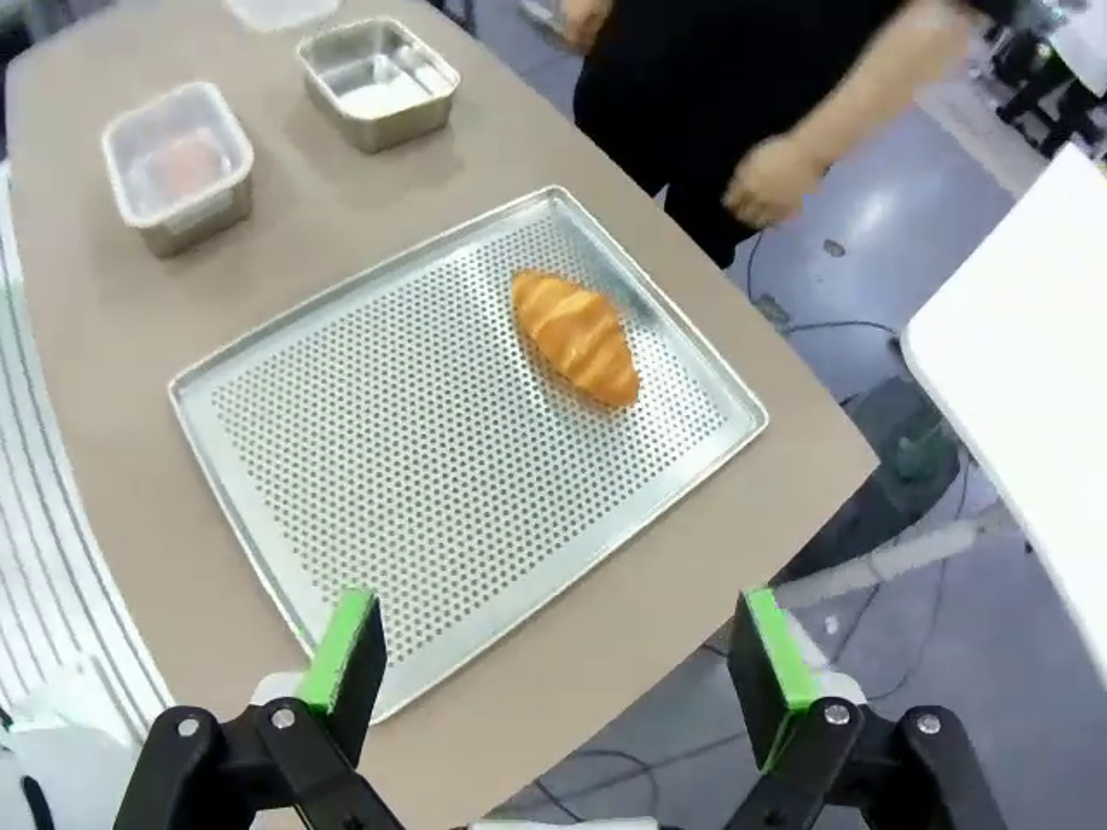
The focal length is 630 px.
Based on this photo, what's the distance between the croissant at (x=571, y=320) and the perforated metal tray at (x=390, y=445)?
about 0.167 metres
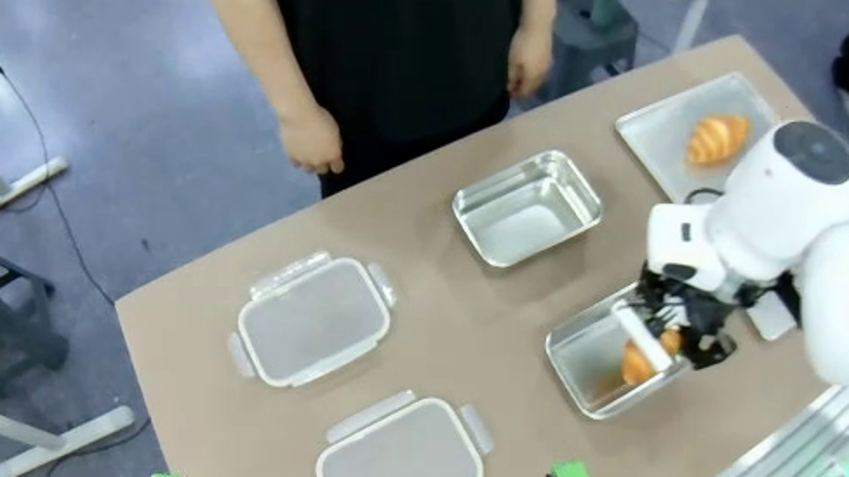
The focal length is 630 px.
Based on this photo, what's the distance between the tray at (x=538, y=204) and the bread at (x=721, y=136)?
about 0.321 metres
